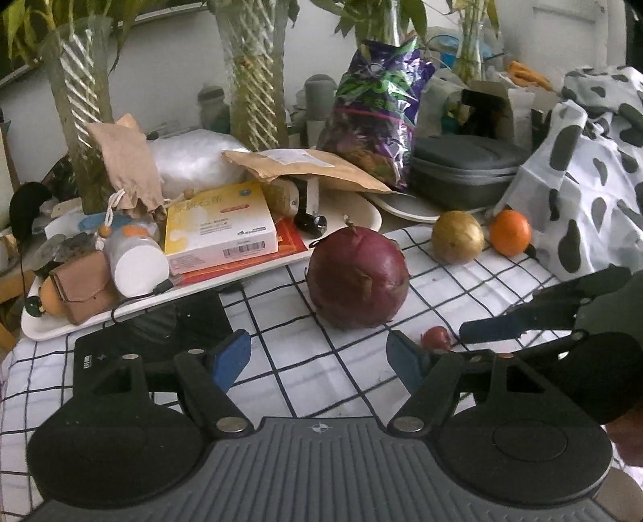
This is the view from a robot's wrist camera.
Need depth of the spot at pixel (287, 463) from the camera.
Answer:
48 millimetres
Depth-wise, which is further back, the spot at pixel (381, 378) or the spot at pixel (373, 459)?
Answer:
The spot at pixel (381, 378)
Determine the distance from the spot at pixel (381, 378) to the spot at pixel (143, 329).
Answer:
188 millimetres
Answer this for the image: the spot at pixel (143, 329) closer to the camera than the spot at pixel (259, 75)? (Y/N)
Answer:
Y
Distance of the spot at pixel (486, 343) from the lens?
Answer:
209 millimetres
I'd like the distance from the camera to the spot at pixel (260, 84).
Answer:
316 millimetres
what's the real distance the spot at pixel (373, 459) to the spot at pixel (260, 84)
Answer:
386 millimetres
